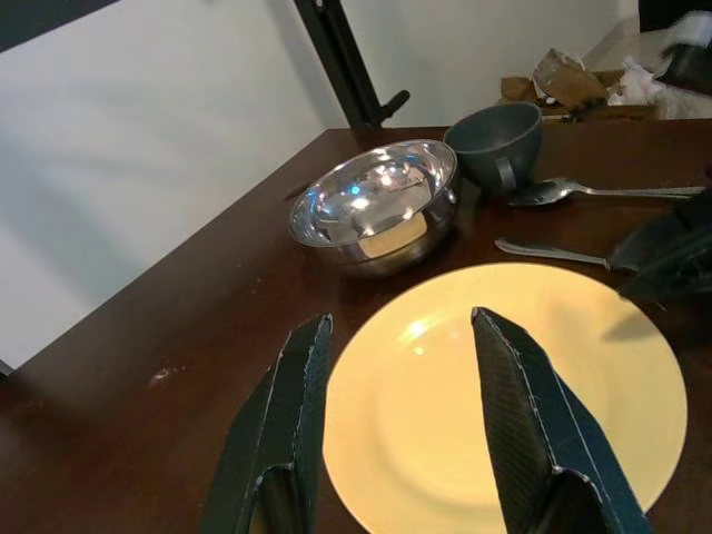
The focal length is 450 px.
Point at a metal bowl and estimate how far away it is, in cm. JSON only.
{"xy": [379, 211], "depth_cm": 44.2}
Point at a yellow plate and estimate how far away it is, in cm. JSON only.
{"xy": [406, 456], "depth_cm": 26.5}
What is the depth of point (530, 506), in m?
0.07
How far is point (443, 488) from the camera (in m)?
0.24
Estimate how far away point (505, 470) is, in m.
0.08
